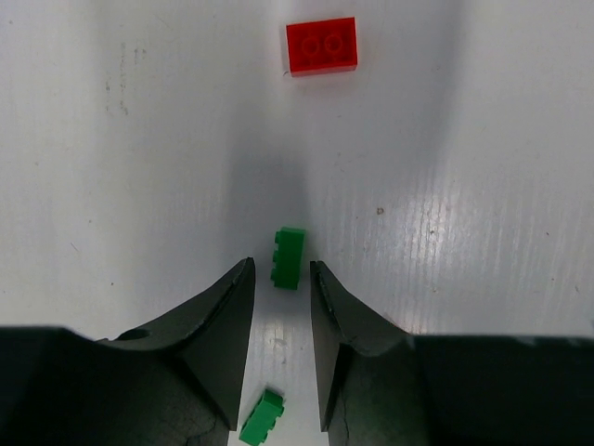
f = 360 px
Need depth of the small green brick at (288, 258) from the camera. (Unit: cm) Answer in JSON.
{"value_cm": 14.7}
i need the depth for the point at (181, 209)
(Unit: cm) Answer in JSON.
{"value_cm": 15.0}
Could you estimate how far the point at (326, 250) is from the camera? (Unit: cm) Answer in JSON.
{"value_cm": 15.0}
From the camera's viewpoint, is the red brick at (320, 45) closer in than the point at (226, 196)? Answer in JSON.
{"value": true}
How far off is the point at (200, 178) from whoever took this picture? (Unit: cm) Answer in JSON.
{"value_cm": 14.7}
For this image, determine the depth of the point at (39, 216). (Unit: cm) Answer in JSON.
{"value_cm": 15.4}
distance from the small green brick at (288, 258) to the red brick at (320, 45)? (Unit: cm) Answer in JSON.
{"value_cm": 8.0}
